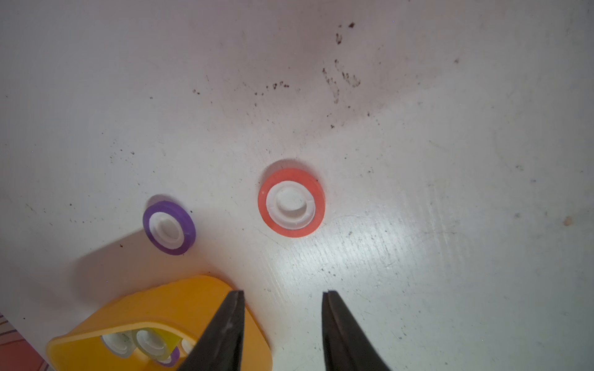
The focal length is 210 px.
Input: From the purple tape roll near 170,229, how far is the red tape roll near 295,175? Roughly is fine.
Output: The distance is about 15 cm.
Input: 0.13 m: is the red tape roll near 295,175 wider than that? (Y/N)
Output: N
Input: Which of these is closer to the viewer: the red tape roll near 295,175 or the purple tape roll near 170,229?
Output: The red tape roll sits closer.
